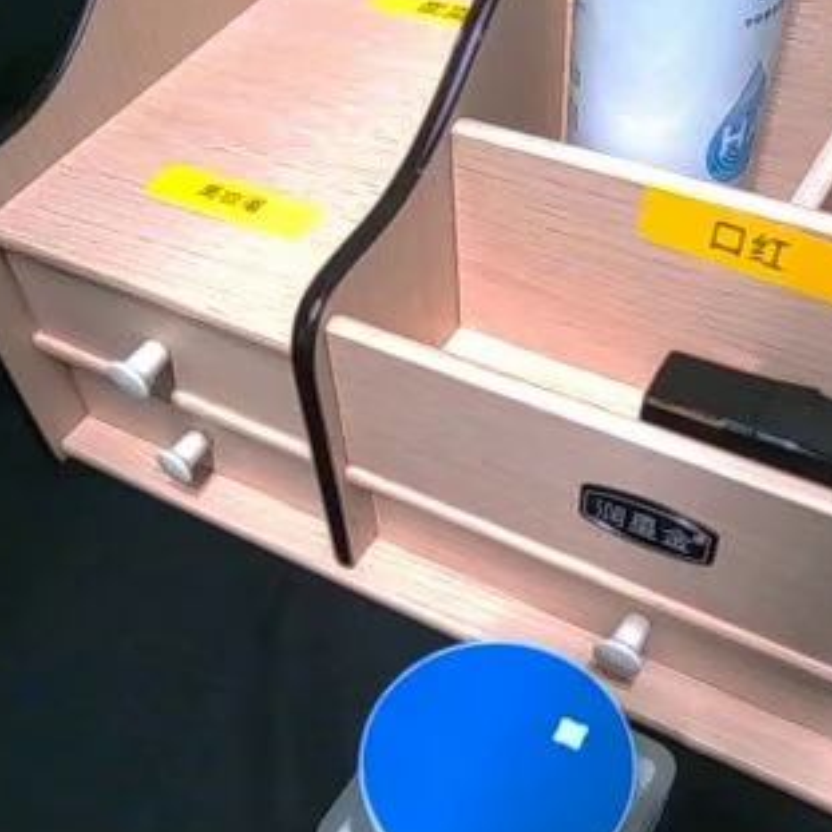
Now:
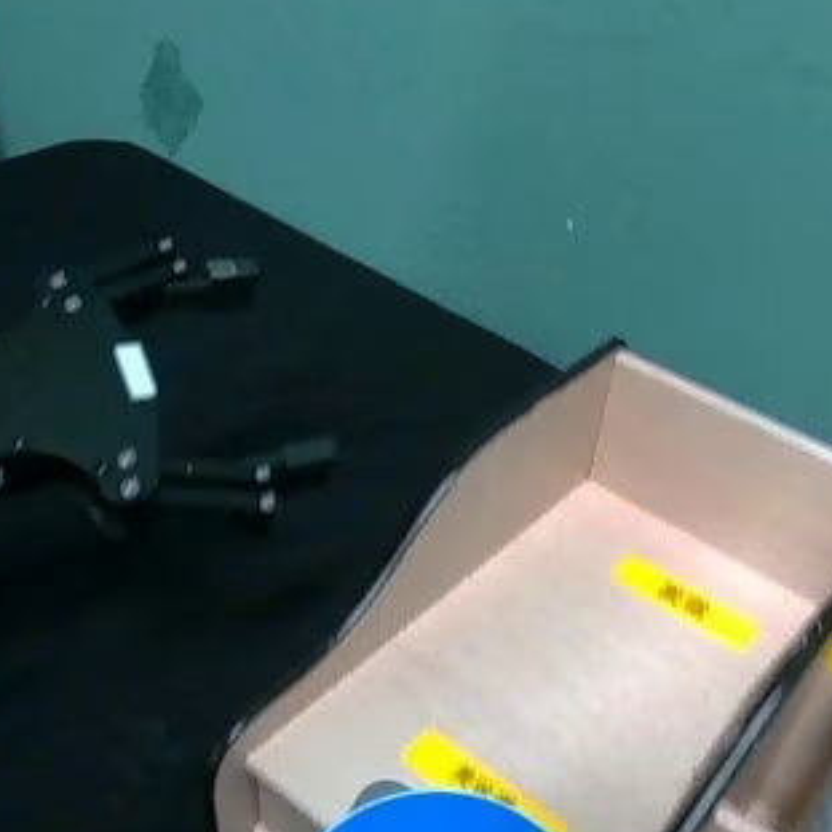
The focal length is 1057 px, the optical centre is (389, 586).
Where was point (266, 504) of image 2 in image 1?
out of view
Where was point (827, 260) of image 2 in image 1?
out of view
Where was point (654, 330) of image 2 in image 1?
out of view
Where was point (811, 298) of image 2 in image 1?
out of view
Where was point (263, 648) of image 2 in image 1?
hidden
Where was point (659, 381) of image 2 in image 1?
out of view
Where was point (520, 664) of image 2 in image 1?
[269, 95]
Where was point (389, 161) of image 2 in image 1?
out of view
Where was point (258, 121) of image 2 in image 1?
out of view
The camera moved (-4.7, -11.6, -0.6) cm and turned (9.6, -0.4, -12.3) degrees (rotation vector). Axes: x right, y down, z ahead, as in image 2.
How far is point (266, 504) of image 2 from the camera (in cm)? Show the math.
Same point in image 1: out of view, so can't triangulate
Estimated depth: about 32.7 cm
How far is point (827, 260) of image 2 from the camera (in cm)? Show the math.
Same point in image 1: out of view, so can't triangulate
Estimated depth: about 45.7 cm
